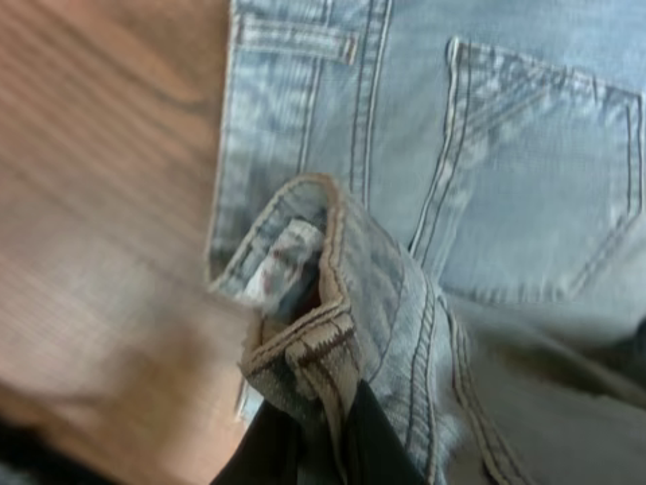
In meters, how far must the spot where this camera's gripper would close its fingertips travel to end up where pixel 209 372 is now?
0.166

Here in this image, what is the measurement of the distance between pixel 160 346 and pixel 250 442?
19.0cm

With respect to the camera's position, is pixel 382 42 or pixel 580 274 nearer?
pixel 382 42

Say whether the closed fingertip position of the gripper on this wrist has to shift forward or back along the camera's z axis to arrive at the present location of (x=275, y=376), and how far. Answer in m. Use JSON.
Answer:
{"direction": "back", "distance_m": 0.018}

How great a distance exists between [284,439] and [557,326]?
22.1 centimetres

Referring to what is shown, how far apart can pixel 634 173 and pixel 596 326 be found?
3.39 inches

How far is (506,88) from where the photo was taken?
0.693 feet

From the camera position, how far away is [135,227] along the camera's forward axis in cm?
21.8

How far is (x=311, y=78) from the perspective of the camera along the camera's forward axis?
0.673ft

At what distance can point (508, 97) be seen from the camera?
0.212m

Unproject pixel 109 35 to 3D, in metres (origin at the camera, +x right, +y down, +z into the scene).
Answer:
(-0.095, -0.092, 0.194)

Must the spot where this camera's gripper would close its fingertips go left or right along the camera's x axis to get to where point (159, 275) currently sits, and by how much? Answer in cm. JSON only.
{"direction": "left", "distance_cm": 8.4}

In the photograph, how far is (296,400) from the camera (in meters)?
0.077

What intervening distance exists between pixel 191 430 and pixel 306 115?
18.7 cm

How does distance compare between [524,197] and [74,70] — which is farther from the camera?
[524,197]

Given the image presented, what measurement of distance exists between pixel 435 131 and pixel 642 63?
4.37 inches

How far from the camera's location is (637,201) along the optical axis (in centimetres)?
23.1

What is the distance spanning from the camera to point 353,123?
0.689 ft

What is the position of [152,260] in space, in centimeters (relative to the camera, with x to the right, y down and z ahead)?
(-8.7, 0.9, 22.3)

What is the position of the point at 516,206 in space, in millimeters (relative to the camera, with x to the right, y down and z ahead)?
(100, -19, 225)

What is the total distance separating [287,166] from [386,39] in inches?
2.95

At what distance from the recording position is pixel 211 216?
22.0cm

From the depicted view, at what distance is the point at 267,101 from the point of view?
20.6 cm

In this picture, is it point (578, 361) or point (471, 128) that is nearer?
point (471, 128)

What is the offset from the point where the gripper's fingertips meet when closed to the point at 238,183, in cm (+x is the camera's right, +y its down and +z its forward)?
(-4.2, -6.3, 12.0)
